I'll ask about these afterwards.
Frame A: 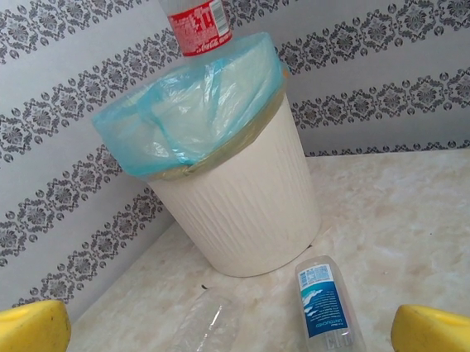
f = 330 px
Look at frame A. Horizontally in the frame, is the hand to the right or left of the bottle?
left
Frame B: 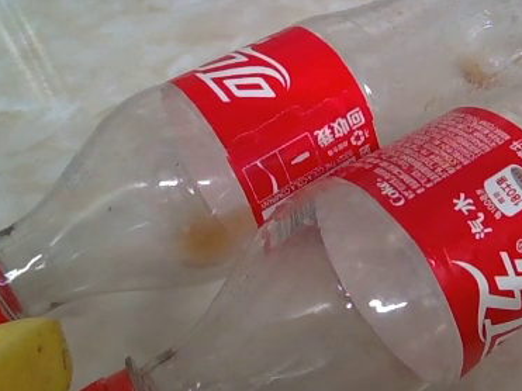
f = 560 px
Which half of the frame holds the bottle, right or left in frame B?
right
